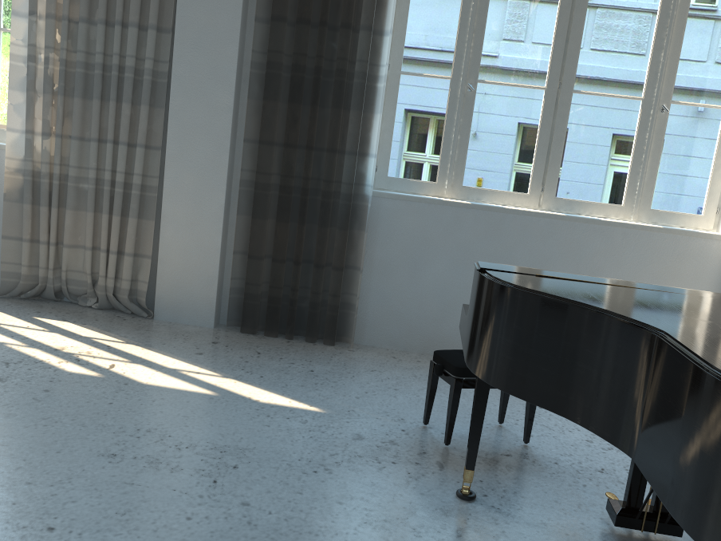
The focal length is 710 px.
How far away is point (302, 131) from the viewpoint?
160 inches

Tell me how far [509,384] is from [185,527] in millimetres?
1017

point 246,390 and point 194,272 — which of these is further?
point 194,272

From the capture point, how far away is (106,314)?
4191 mm

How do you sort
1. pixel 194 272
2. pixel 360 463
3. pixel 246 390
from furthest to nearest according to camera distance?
pixel 194 272
pixel 246 390
pixel 360 463

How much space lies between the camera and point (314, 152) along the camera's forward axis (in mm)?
4072

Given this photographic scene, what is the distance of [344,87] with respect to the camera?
154 inches

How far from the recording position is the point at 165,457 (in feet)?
8.06

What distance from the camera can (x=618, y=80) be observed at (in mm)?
3978

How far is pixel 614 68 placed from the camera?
13.0ft

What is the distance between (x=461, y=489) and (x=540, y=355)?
2.67ft

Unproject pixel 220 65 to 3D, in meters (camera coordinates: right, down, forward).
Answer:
(-0.79, -1.15, 3.96)

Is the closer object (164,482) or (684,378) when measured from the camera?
(684,378)

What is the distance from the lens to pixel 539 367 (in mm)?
1873

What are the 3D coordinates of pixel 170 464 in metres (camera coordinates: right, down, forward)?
(-0.65, 0.67, 2.41)

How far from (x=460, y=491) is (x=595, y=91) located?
2538 millimetres

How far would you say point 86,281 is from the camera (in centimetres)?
427

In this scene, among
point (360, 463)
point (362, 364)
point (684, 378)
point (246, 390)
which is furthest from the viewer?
point (362, 364)

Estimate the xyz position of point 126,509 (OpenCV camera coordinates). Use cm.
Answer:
(-70, 71, 209)

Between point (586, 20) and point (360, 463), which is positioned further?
point (586, 20)

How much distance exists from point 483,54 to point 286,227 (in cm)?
148

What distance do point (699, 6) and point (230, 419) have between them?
3281mm

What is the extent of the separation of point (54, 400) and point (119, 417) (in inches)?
12.0
